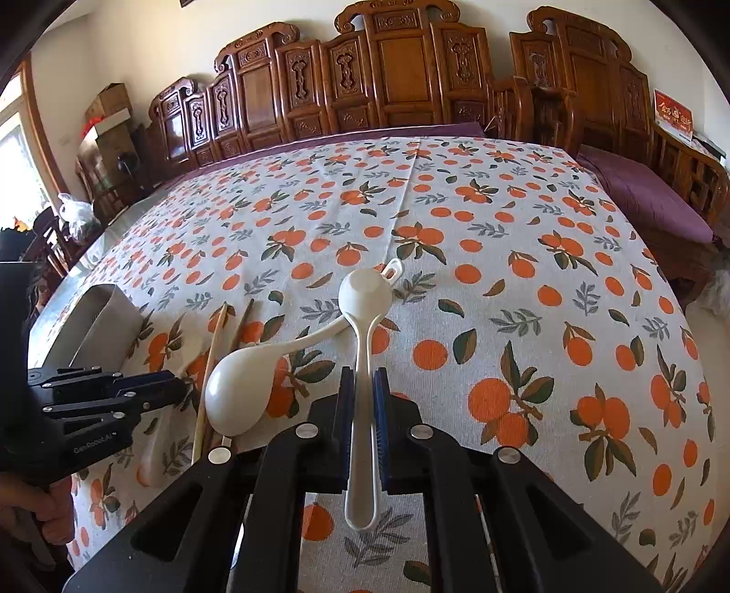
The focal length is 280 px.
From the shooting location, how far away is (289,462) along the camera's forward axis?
0.064 m

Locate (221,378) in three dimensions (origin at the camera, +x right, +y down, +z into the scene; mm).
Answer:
(-84, 42, 147)

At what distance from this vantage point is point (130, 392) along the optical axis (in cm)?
12.7

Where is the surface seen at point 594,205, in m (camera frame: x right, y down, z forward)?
(0.292, -0.129, 0.248)

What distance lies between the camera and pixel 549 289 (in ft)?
0.595

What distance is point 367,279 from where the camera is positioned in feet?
0.516

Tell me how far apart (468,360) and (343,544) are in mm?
126

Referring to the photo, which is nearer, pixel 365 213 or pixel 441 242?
pixel 441 242

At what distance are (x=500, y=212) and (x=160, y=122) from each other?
6.860 ft

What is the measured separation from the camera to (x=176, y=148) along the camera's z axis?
1.298 metres

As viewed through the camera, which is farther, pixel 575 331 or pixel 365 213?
pixel 365 213

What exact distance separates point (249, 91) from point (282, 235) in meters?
1.316

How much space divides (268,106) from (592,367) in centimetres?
149.0

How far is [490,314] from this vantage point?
178mm

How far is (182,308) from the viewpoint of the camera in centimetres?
24.4

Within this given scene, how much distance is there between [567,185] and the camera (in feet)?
0.941

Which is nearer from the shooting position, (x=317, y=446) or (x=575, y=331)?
(x=317, y=446)

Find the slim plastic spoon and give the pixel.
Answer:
(365, 292)
